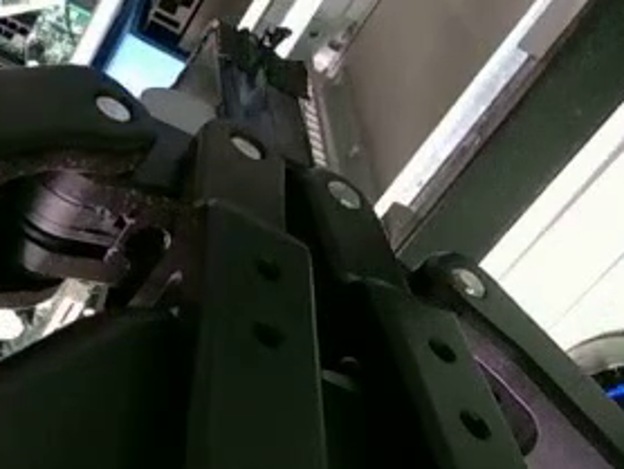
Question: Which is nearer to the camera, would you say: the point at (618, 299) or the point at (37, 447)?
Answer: the point at (37, 447)

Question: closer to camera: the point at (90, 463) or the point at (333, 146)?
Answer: the point at (90, 463)

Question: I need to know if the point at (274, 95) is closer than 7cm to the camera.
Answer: no

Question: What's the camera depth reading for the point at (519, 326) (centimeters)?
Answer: 12.4cm

